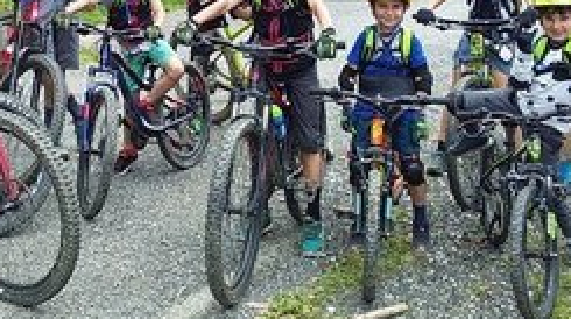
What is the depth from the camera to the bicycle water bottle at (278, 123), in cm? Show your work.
Edges: (276, 104), (283, 138)
Physical size across the view ≈ 21.4 cm
Size in pixels = √((283 - 276)² + (138 - 104)²) = 35 px
Focal length ≈ 1020 px
Distance from the camera = focal length · physical size / size in pixels = 1020 · 21.4 / 35 = 623.7 cm
